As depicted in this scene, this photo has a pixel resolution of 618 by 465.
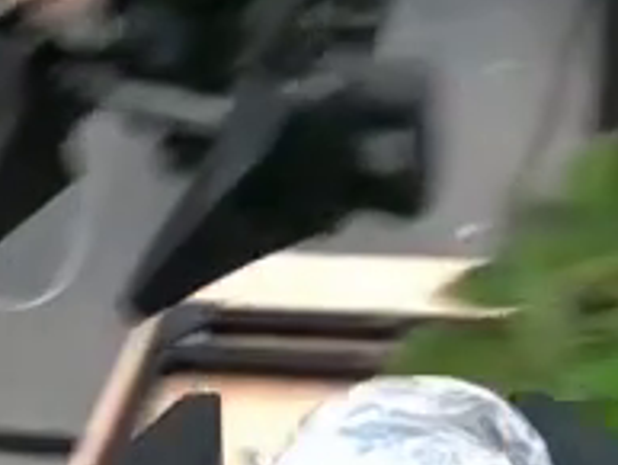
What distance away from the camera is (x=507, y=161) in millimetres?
3024

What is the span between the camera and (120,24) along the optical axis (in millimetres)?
349

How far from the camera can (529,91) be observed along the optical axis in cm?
342.6

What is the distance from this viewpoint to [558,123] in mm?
3227

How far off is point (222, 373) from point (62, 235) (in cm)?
203.3

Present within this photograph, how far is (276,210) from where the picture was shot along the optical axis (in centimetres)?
31.9

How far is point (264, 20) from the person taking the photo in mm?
344

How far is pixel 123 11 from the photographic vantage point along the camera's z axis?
348mm

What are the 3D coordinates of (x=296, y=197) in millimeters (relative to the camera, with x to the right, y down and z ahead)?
(-4, -11, 319)

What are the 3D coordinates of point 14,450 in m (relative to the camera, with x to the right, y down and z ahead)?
(-0.594, 0.439, 2.056)

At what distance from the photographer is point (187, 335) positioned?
2.891 feet

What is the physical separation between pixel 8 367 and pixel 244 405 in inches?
63.42

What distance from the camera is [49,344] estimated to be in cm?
236.3

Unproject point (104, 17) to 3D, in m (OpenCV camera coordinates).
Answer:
(-0.070, -0.072, 0.352)
